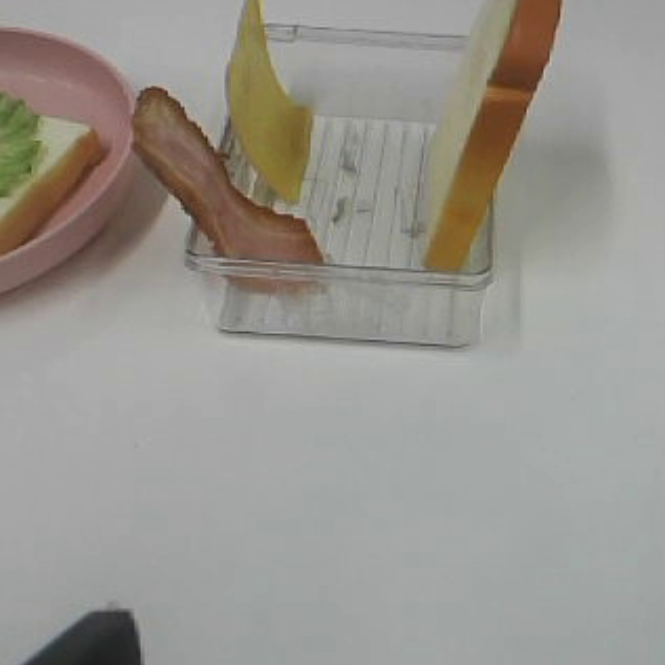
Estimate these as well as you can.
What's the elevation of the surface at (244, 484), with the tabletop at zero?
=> Its height is 0.0 cm.
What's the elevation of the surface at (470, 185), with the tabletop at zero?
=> Its height is 5.8 cm.
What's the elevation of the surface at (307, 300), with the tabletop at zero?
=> It's 2.2 cm up.
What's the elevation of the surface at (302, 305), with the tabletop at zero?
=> Its height is 1.8 cm.
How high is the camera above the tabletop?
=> The camera is at 34.9 cm.
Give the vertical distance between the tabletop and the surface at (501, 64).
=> Its height is 11.1 cm.
